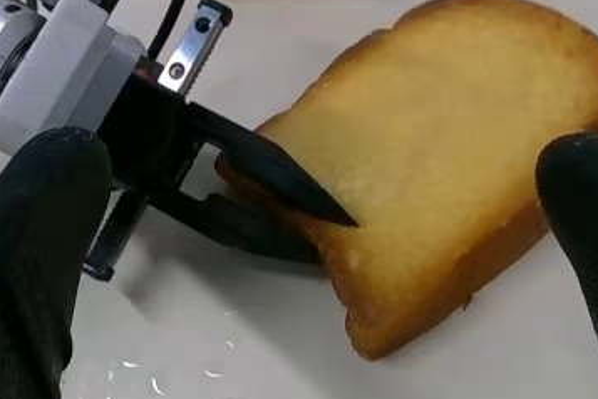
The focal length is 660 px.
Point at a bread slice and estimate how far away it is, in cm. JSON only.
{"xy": [426, 124], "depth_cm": 24.5}
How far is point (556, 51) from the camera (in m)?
0.245
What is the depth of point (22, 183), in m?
0.082
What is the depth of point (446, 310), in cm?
21.0
